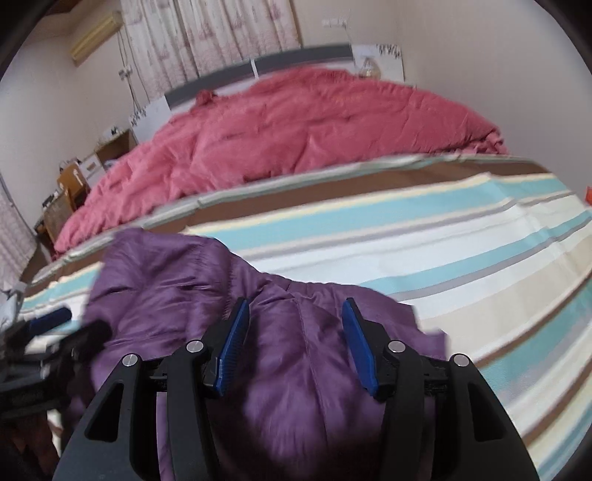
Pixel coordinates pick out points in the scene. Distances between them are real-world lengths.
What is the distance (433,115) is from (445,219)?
1.634 ft

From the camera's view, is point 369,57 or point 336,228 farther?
point 369,57

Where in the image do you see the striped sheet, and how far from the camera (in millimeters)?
(444, 241), 195 millimeters

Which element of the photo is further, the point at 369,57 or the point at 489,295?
the point at 369,57

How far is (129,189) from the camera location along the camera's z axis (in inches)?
20.65

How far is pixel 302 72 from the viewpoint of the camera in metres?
1.421

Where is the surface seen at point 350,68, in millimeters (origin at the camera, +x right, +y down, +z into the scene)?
(497, -1643, 1578)

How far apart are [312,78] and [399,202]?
5.390 ft

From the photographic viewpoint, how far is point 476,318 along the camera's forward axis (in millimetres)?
136

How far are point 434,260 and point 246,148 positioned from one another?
462 mm

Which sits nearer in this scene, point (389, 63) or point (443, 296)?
point (443, 296)

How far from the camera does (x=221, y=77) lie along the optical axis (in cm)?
161.4

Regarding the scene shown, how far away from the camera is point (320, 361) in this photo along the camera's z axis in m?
0.097

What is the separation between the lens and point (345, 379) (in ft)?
0.288

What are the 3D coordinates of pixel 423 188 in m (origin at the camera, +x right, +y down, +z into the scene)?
(0.161, -0.076, 0.253)

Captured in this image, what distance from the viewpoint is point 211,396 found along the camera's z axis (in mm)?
61

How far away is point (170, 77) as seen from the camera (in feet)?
5.039

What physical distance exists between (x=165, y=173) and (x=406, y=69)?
2.303m
